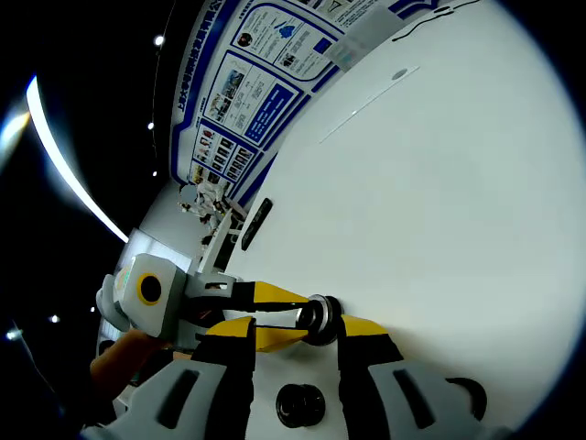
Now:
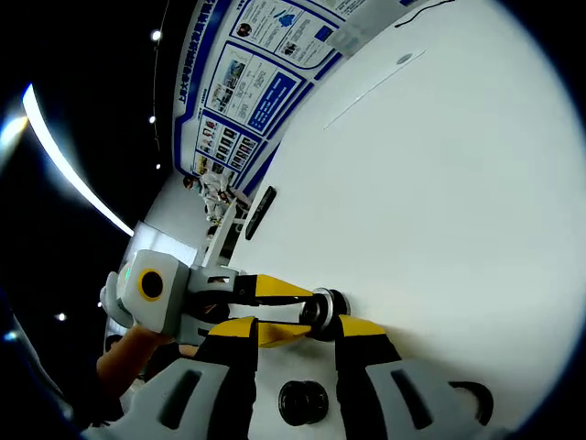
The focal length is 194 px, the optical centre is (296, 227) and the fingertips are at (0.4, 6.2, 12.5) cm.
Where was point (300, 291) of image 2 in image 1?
[297, 297]
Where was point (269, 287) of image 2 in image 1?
[267, 293]
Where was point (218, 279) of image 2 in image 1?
[215, 285]
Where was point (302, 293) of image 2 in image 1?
[299, 300]
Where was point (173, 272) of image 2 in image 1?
[171, 277]
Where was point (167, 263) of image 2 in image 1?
[165, 268]
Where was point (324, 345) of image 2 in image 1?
[320, 349]
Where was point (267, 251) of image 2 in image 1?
[264, 259]
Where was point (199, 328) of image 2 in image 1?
[196, 333]
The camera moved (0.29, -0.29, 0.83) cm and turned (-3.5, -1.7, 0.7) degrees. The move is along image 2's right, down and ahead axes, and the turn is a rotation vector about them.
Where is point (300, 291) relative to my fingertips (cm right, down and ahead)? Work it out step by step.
Same point in image 1: (297, 297)
Lens distortion: small
Without the rotation = (297, 297) rotated by (3.5, 1.7, -0.7) degrees = (303, 284)
Disparity in y = 284 − 291 = -7 px, too small to triangulate
Depth by eye ≈ 14.7 cm
Right of the camera ≈ 0.3 cm
Down from the camera ≈ 5.0 cm
Offset = (right, down, depth) − fingertips = (0.3, 5.0, 14.7) − (0.4, 6.2, 12.5) = (-0.1, -1.2, 2.2) cm
Would closing now pinch that exact spot? no
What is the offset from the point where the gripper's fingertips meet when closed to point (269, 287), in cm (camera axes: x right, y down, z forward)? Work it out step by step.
Same point in image 1: (267, 293)
Lens distortion: small
Without the rotation = (267, 293) rotated by (3.5, 1.7, -0.7) degrees = (274, 280)
Disparity in y = 280 − 287 = -7 px, too small to triangulate
Depth by eye ≈ 15.1 cm
Right of the camera ≈ -2.2 cm
Down from the camera ≈ 4.9 cm
Offset = (right, down, depth) − fingertips = (-2.2, 4.9, 15.1) − (0.4, 6.2, 12.5) = (-2.6, -1.3, 2.6) cm
Would closing now pinch that exact spot? no
